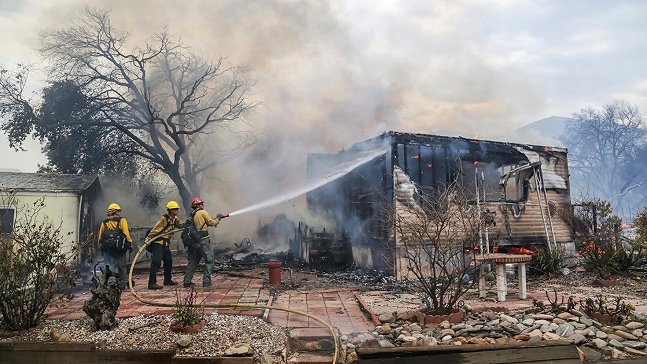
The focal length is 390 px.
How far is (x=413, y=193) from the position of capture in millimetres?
10023

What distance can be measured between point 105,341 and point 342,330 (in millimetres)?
2786

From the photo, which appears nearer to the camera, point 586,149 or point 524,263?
point 524,263

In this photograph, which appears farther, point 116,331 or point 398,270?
point 398,270

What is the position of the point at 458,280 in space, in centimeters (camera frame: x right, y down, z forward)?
(187, 137, 536)

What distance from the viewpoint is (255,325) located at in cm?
502

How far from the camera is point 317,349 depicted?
449cm

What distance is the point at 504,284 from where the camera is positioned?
6.88 meters

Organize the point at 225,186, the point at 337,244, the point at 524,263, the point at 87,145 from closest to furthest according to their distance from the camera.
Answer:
the point at 524,263 < the point at 337,244 < the point at 87,145 < the point at 225,186

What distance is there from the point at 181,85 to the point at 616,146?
3496 centimetres

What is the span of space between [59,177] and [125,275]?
22.4 ft

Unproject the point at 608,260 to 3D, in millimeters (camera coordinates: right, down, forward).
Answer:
(6786, 1875, 9203)

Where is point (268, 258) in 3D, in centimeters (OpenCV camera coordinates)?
(-195, 271, 1378)

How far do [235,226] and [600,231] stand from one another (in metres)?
16.6

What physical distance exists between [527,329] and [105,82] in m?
17.3

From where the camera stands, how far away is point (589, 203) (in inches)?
492

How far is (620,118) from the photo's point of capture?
32469 mm

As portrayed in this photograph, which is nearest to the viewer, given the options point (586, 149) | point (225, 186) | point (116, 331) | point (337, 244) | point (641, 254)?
point (116, 331)

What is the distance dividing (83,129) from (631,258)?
743 inches

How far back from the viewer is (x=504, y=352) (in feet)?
13.1

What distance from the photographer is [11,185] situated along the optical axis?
1085 centimetres

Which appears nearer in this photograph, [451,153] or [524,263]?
[524,263]

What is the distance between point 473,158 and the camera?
39.2ft
